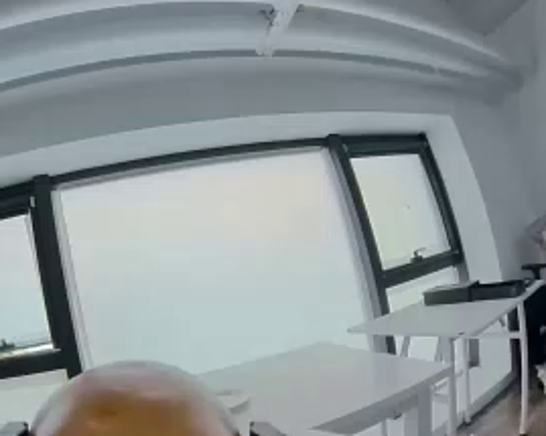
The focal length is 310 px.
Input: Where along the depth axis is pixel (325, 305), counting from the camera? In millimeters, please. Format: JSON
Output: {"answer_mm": 1754}
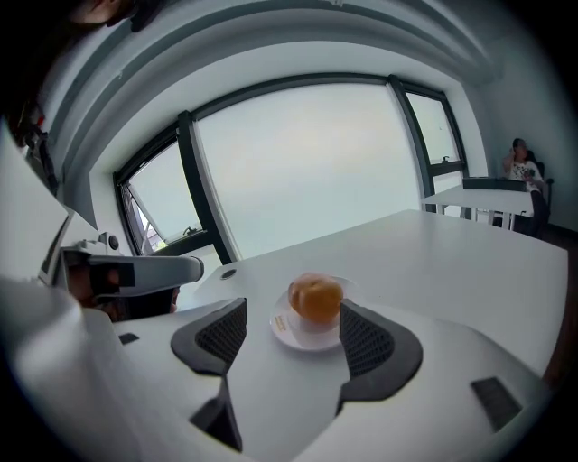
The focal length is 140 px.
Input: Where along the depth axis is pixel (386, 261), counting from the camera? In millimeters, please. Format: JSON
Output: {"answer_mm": 259}
